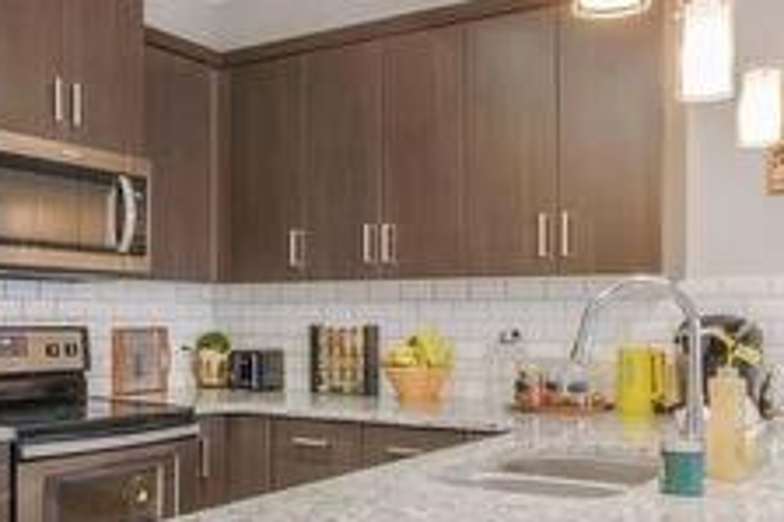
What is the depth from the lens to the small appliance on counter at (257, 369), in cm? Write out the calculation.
Opposite edges: (230, 369), (285, 369)
Real size across the line of sight ≈ 23.0 cm
Size in pixels = 285 - 230 = 55 px
Focal length ≈ 920 px
Depth = focal length · real size / size in pixels = 920 · 23.0 / 55 = 384.7 cm
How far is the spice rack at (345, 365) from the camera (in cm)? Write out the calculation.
Opposite edges: (345, 324), (345, 396)
Real size across the line of sight ≈ 29.0 cm
Size in pixels = 396 - 324 = 72 px
Depth = focal length · real size / size in pixels = 920 · 29.0 / 72 = 370.6 cm
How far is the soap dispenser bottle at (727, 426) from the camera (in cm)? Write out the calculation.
Opposite edges: (727, 373), (727, 480)
Real size across the line of sight ≈ 21.0 cm
Size in pixels = 480 - 373 = 107 px
Depth = focal length · real size / size in pixels = 920 · 21.0 / 107 = 180.6 cm
